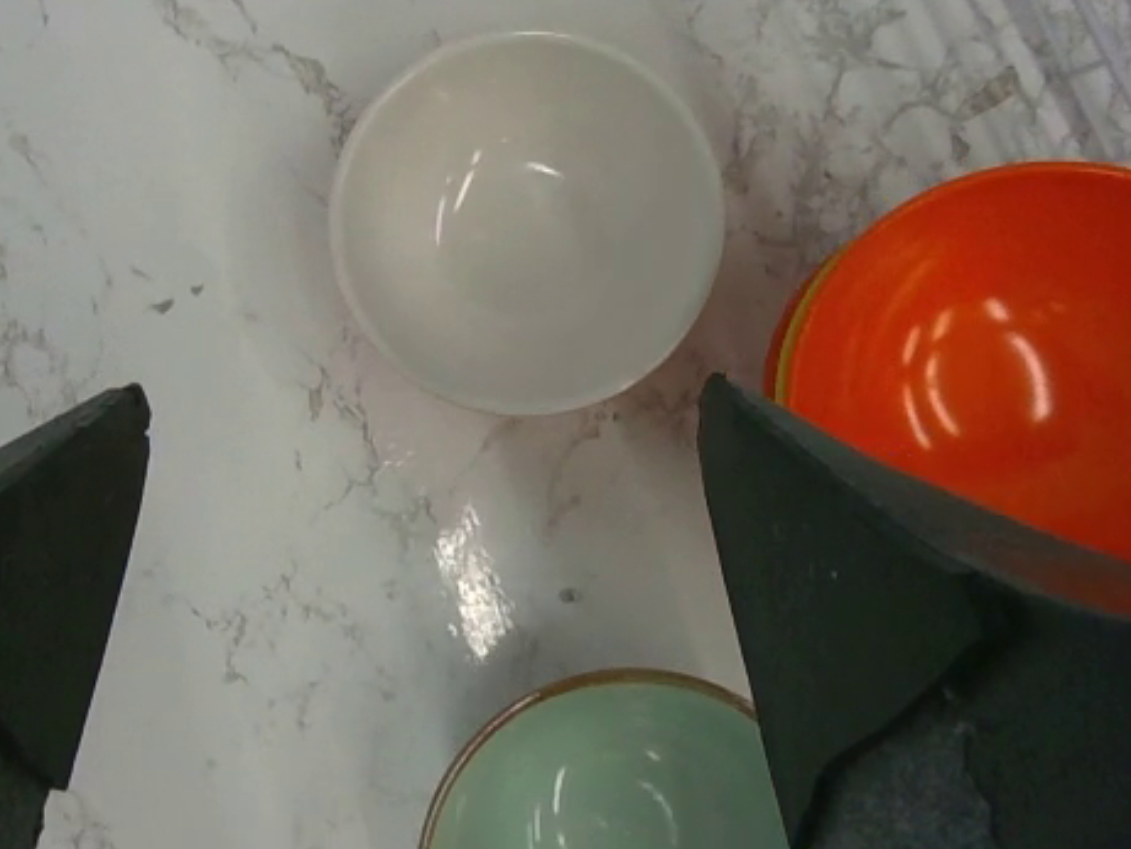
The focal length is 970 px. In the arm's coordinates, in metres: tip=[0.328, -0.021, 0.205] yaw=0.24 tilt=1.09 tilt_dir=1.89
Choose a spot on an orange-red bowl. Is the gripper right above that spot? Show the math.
Orange-red bowl: at (997, 342)
Going straight down, the gripper lands at: (515, 446)
Error right in the picture: about 0.130 m
Error up in the picture: about 0.022 m
Picture right, in the arm's axes = (cos(yaw), sin(yaw)) = (cos(0.24), sin(0.24)) = (0.971, 0.238)
Picture up, in the arm's axes = (-sin(yaw), cos(yaw)) = (-0.238, 0.971)
Move = error right * picture right + error up * picture up = 0.130 * (0.971, 0.238) + 0.022 * (-0.238, 0.971) = (0.121, 0.052) m
New position = tip + move = (0.328, -0.021) + (0.121, 0.052) = (0.449, 0.031) m
Distance to move = sqrt(0.121^2 + 0.052^2) = 0.132 m
Lined up (within 0.02 m)? 0.132 >= 0.02, so no
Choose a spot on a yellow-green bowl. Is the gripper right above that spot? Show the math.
Yellow-green bowl: at (621, 769)
Going straight down, the gripper lands at: (515, 446)
Error right in the picture: about 0.032 m
Error up in the picture: about -0.100 m
Picture right, in the arm's axes = (cos(yaw), sin(yaw)) = (cos(0.24), sin(0.24)) = (0.971, 0.238)
Picture up, in the arm's axes = (-sin(yaw), cos(yaw)) = (-0.238, 0.971)
Move = error right * picture right + error up * picture up = 0.032 * (0.971, 0.238) + (-0.100) * (-0.238, 0.971) = (0.055, -0.089) m
New position = tip + move = (0.328, -0.021) + (0.055, -0.089) = (0.383, -0.110) m
Distance to move = sqrt(0.055^2 + (-0.089)^2) = 0.105 m
Lined up (within 0.02 m)? 0.105 >= 0.02, so no
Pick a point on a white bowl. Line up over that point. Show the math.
White bowl: at (528, 192)
Going straight down, the gripper lands at: (515, 446)
Error right in the picture: about 0.008 m
Error up in the picture: about 0.083 m
Picture right, in the arm's axes = (cos(yaw), sin(yaw)) = (cos(0.24), sin(0.24)) = (0.971, 0.238)
Picture up, in the arm's axes = (-sin(yaw), cos(yaw)) = (-0.238, 0.971)
Move = error right * picture right + error up * picture up = 0.008 * (0.971, 0.238) + 0.083 * (-0.238, 0.971) = (-0.012, 0.082) m
New position = tip + move = (0.328, -0.021) + (-0.012, 0.082) = (0.316, 0.061) m
Distance to move = sqrt((-0.012)^2 + 0.082^2) = 0.083 m
Already lined up (within 0.02 m)? 0.083 >= 0.02, so no
